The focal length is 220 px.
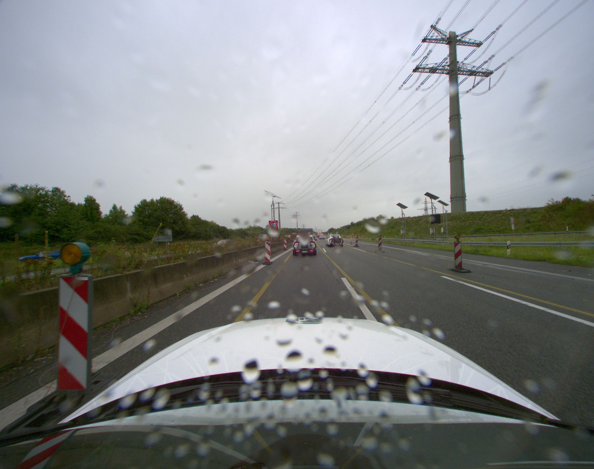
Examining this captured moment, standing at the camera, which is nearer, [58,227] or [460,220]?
[58,227]

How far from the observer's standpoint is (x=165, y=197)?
187 feet

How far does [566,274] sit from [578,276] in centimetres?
33

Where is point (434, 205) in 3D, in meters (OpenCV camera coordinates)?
(16.32, -3.33, 27.22)

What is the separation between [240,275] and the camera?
861 centimetres

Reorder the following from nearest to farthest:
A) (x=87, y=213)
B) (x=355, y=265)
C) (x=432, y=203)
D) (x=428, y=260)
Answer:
(x=355, y=265)
(x=428, y=260)
(x=432, y=203)
(x=87, y=213)

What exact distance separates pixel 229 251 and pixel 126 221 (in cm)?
5342

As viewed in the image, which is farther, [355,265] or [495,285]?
[355,265]

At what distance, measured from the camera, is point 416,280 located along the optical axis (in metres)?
7.17

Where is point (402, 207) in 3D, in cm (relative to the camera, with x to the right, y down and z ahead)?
(1649, -414, 3617)

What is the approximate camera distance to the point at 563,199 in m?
39.8

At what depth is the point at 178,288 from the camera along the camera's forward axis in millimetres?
6010

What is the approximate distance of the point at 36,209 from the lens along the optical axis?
38.3m

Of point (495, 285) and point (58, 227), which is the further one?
point (58, 227)

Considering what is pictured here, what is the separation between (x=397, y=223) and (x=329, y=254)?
2332 inches

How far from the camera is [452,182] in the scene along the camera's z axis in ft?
217

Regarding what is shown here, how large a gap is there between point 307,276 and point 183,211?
2438 inches

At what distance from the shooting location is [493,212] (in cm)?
4734

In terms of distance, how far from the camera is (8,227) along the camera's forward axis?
3507 centimetres

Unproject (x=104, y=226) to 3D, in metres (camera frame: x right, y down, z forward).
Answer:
(-40.17, -1.43, 45.44)

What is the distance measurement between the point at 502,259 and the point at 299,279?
12.0m

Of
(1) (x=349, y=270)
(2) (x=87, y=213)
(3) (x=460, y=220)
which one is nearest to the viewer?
(1) (x=349, y=270)

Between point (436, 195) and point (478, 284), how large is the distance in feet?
78.1
